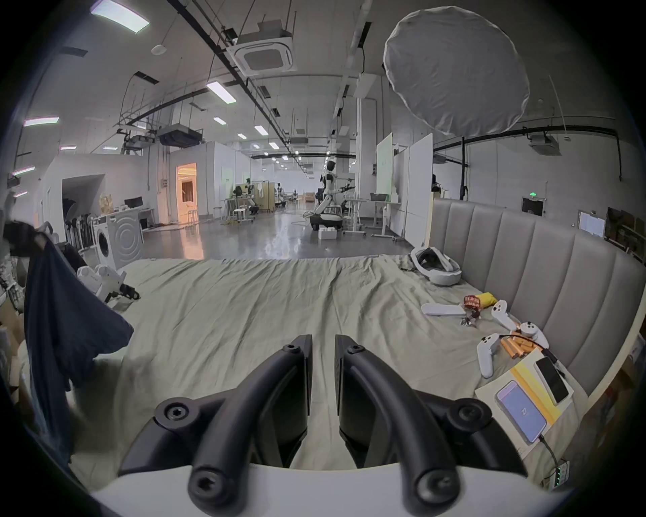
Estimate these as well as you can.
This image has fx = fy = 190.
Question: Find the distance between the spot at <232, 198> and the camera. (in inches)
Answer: The depth is 216 in.

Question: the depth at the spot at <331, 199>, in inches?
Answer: Depth: 157 in.

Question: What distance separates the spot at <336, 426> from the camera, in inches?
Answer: Looks like 9 in.

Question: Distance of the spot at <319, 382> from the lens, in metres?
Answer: About 0.32 m.

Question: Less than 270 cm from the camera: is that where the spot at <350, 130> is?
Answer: nope

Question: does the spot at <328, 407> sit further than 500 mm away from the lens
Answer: nope

